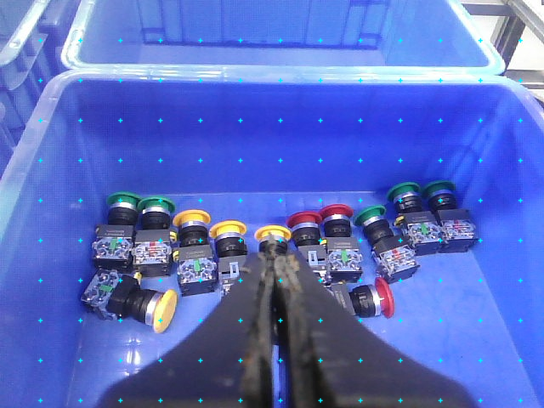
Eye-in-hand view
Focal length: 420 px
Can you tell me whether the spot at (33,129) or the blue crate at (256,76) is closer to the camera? the spot at (33,129)
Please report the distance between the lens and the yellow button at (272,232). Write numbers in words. forty-two centimetres
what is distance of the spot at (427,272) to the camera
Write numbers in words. forty-four centimetres
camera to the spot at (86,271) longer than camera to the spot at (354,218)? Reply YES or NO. NO
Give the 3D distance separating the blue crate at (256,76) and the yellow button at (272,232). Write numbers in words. fifteen centimetres
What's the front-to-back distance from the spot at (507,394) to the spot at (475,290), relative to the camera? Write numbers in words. six centimetres
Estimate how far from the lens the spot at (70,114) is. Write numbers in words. thirty-six centimetres
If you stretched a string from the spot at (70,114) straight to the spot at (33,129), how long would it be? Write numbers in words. five centimetres
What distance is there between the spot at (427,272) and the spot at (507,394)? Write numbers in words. twelve centimetres
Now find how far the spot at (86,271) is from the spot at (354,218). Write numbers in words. twenty-seven centimetres
